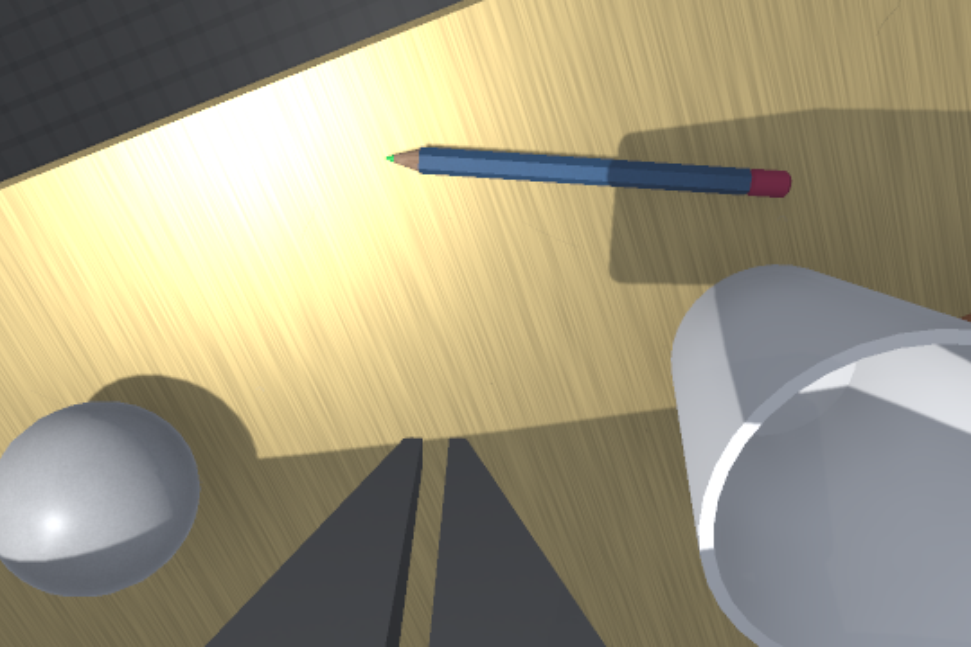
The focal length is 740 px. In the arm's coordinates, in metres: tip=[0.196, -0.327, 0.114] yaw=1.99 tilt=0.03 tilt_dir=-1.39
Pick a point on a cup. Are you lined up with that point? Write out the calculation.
Cup: at (865, 466)
Spot straight below the gripper: (471, 239)
Offset right in the image ≈ 0.114 m
Offset up in the image ≈ -0.057 m
Image right, in the arm's axes = (cos(yaw), sin(yaw)) = (cos(1.99), sin(1.99)) = (-0.407, 0.913)
Image up, in the arm's axes = (-sin(yaw), cos(yaw)) = (-0.913, -0.407)
Move = offset right · image right + offset up · image up = 0.114 · (-0.407, 0.913) + (-0.057) · (-0.913, -0.407) = (0.006, 0.127) m
Target = tip + move = (0.196, -0.327) + (0.006, 0.127) = (0.202, -0.200) m
Distance to move = √(0.006² + 0.127²) = 0.127 m
Lined up (within 0.02 m)? 0.127 ≥ 0.02, so no
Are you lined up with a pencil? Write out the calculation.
Pencil: at (596, 171)
Spot straight below the gripper: (471, 239)
Offset right in the image ≈ 0.035 m
Offset up in the image ≈ 0.022 m
Image right, in the arm's axes = (cos(yaw), sin(yaw)) = (cos(1.99), sin(1.99)) = (-0.407, 0.913)
Image up, in the arm's axes = (-sin(yaw), cos(yaw)) = (-0.913, -0.407)
Move = offset right · image right + offset up · image up = 0.035 · (-0.407, 0.913) + 0.022 · (-0.913, -0.407) = (-0.034, 0.023) m
Target = tip + move = (0.196, -0.327) + (-0.034, 0.023) = (0.162, -0.304) m
Distance to move = √((-0.034)² + 0.023²) = 0.041 m
Lined up (within 0.02 m)? 0.041 ≥ 0.02, so no
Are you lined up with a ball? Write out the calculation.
Ball: at (92, 498)
Spot straight below the gripper: (471, 239)
Offset right in the image ≈ -0.098 m
Offset up in the image ≈ -0.060 m
Image right, in the arm's axes = (cos(yaw), sin(yaw)) = (cos(1.99), sin(1.99)) = (-0.407, 0.913)
Image up, in the arm's axes = (-sin(yaw), cos(yaw)) = (-0.913, -0.407)
Move = offset right · image right + offset up · image up = -0.098 · (-0.407, 0.913) + (-0.060) · (-0.913, -0.407) = (0.095, -0.065) m
Target = tip + move = (0.196, -0.327) + (0.095, -0.065) = (0.291, -0.392) m
Distance to move = √(0.095² + (-0.065)²) = 0.115 m
Lined up (within 0.02 m)? 0.115 ≥ 0.02, so no
